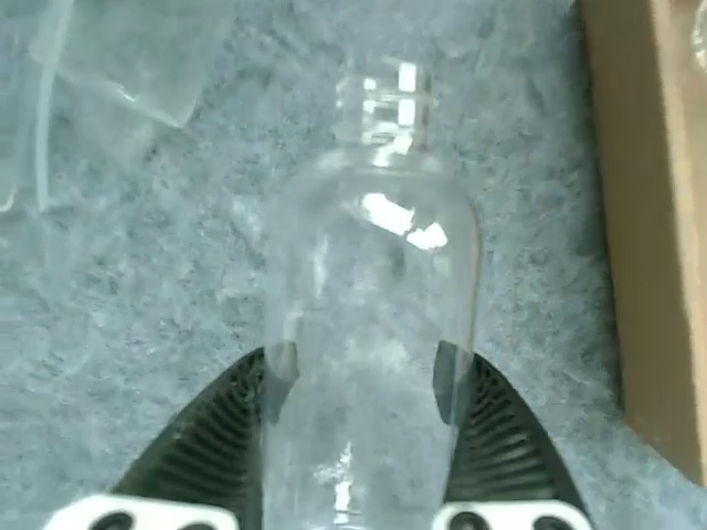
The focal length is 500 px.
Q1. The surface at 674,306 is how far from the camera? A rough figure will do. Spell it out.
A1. One hundred thirty-nine millimetres

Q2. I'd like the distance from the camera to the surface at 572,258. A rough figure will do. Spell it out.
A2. One hundred seventy-four millimetres

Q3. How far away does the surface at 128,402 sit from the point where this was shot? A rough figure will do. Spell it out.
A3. One hundred seventy-three millimetres

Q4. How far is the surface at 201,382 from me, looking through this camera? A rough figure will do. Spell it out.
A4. One hundred seventy-three millimetres

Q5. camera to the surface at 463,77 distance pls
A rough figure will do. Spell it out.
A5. One hundred sixty-four millimetres

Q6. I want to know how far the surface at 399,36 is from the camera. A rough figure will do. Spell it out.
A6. One hundred sixty-one millimetres

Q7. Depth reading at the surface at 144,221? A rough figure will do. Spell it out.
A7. One hundred sixty-four millimetres

